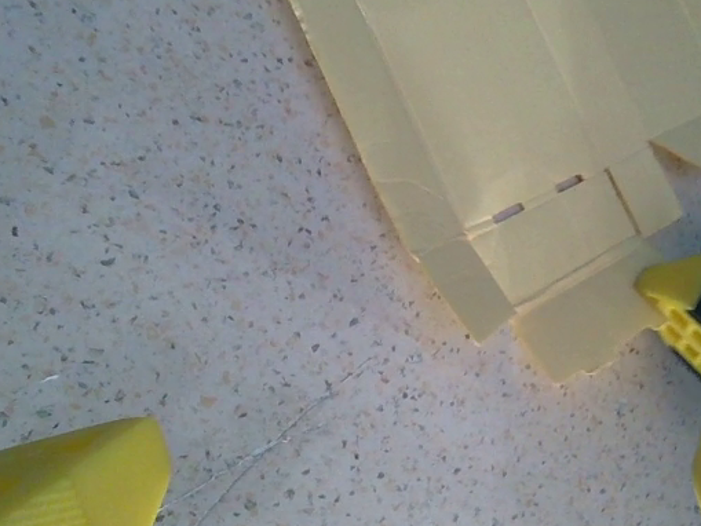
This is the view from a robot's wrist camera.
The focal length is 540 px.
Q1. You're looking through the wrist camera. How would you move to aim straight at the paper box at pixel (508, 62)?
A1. right: 4.1 centimetres, up: 3.3 centimetres

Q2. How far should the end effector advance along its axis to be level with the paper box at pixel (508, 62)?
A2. about 23.4 centimetres

